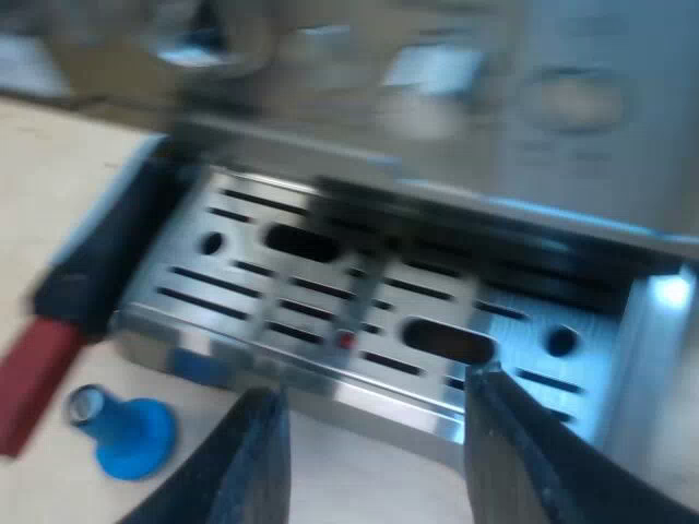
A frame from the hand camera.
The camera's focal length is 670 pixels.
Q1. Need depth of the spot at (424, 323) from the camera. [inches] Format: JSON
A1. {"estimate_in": 15}

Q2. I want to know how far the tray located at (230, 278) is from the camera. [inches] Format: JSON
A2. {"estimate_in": 16}

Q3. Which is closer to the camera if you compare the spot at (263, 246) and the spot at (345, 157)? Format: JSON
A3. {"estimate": "spot at (345, 157)"}

